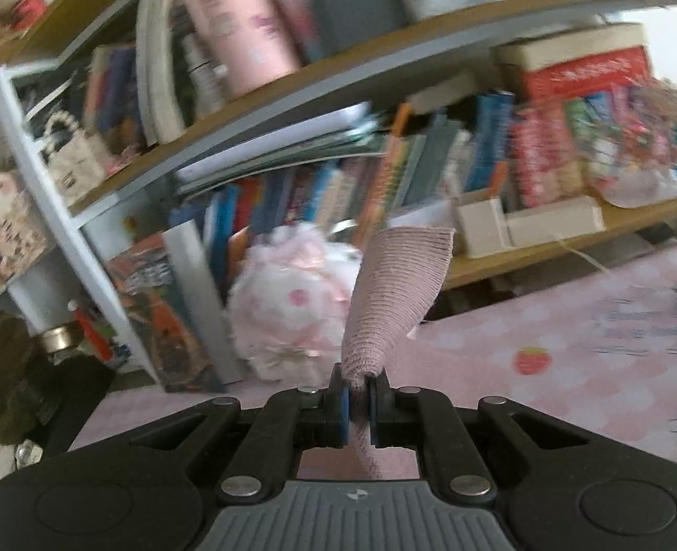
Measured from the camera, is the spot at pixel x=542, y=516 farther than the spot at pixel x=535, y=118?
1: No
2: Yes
1
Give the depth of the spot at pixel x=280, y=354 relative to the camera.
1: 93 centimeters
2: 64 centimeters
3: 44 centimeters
3
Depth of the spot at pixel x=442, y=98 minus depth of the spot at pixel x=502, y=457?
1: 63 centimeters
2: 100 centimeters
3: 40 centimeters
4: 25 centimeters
3
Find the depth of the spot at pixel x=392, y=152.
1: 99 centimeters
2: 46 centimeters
2
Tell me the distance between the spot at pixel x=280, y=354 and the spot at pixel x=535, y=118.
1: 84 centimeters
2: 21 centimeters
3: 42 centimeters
3
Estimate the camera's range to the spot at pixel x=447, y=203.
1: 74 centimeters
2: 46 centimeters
2
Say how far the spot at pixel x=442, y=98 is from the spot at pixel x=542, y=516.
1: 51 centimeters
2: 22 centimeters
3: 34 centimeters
1
